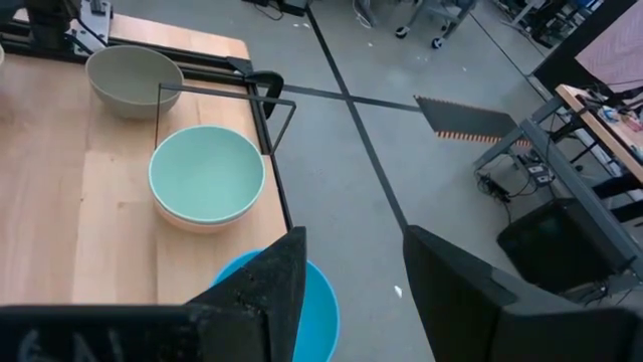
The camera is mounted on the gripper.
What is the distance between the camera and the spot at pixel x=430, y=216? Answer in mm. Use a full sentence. Measured from the camera, the spot at pixel x=430, y=216 is 2099 millimeters away.
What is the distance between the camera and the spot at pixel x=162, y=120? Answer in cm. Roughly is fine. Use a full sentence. Along the camera's viewing axis, the spot at pixel x=162, y=120 is 62 centimeters out.
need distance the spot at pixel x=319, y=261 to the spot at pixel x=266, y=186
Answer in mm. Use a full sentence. As the crow flies, the spot at pixel x=319, y=261 to the spot at pixel x=266, y=186 is 1072 millimeters.
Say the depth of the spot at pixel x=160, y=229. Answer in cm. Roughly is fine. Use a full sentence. The distance from the camera to the spot at pixel x=160, y=229 is 46 centimeters.
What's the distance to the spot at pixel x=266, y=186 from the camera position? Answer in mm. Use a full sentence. The spot at pixel x=266, y=186 sits 583 millimeters from the camera.
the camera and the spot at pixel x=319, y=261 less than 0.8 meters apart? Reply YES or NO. NO
